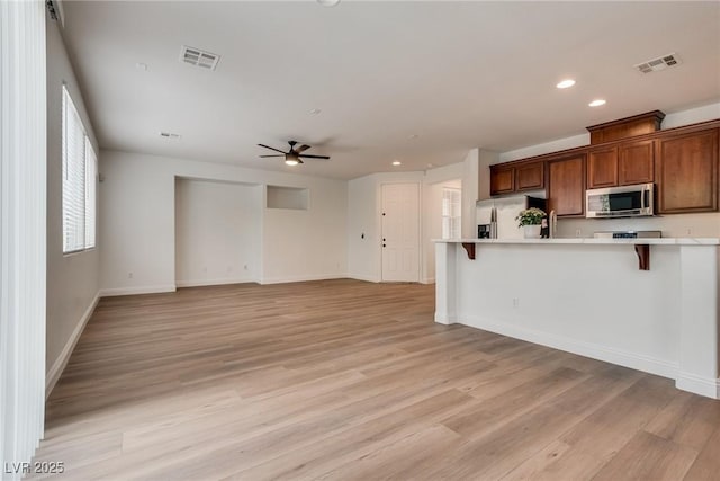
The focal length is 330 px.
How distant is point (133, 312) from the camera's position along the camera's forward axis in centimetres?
500

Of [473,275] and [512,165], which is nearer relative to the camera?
[473,275]

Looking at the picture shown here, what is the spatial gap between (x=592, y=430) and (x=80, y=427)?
3.04 meters

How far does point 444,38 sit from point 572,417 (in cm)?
296

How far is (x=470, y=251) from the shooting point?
423 centimetres

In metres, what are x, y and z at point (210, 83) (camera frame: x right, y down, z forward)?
(-1.62, -1.70, 3.62)

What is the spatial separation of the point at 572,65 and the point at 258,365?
4.09m

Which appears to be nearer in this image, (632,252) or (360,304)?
(632,252)

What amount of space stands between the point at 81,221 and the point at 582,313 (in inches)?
230

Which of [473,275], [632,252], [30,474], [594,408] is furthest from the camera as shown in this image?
[473,275]

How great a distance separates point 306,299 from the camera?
6.16 metres

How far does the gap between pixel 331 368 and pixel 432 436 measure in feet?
3.91

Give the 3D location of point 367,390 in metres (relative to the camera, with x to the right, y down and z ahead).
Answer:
(0.05, 1.12, 2.49)

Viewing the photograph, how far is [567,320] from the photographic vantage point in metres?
3.35

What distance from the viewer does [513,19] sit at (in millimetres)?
2555

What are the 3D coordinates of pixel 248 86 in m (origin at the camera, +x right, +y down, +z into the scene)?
(-1.24, -1.70, 3.68)

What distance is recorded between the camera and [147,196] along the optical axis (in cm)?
676

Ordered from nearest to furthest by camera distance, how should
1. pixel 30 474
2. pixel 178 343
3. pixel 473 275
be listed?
1. pixel 30 474
2. pixel 178 343
3. pixel 473 275

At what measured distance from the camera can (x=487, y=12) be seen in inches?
97.6

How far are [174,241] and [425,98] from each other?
6.00 m

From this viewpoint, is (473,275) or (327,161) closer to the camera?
(473,275)

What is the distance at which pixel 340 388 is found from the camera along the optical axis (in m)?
2.53

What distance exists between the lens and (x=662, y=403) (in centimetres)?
229
